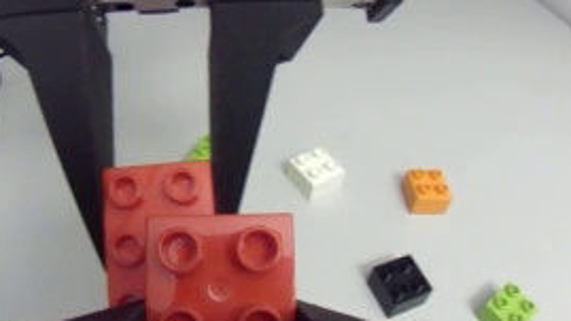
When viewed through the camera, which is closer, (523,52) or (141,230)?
(141,230)

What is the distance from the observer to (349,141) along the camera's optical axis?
42.5 cm

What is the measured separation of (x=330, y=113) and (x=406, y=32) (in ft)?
0.727

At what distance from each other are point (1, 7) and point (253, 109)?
0.080 meters

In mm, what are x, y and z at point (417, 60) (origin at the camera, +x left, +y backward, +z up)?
(-156, -547, 117)

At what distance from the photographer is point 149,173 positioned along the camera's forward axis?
13.0 cm

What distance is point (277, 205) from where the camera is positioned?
1.189 ft

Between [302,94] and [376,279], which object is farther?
[302,94]

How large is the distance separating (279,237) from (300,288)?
22.1 centimetres

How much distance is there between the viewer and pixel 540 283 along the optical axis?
0.331 meters

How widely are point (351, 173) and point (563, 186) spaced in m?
0.220

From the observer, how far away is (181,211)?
0.427 ft

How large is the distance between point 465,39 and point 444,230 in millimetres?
352

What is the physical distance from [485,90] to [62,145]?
0.497m

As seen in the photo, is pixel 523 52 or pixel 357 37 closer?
pixel 357 37

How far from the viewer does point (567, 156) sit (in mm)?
453

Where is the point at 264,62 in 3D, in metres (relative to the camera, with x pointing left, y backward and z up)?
(0.006, -0.131, 0.027)

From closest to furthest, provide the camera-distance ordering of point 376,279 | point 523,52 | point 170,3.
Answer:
point 170,3 → point 376,279 → point 523,52

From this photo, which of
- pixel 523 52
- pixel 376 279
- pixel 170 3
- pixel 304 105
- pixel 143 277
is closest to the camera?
pixel 143 277

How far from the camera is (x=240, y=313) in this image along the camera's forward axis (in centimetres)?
9.9

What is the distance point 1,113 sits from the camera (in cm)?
40.7

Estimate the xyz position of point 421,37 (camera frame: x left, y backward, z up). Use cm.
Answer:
(-17.7, -59.3, 15.8)

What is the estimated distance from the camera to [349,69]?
0.513 meters
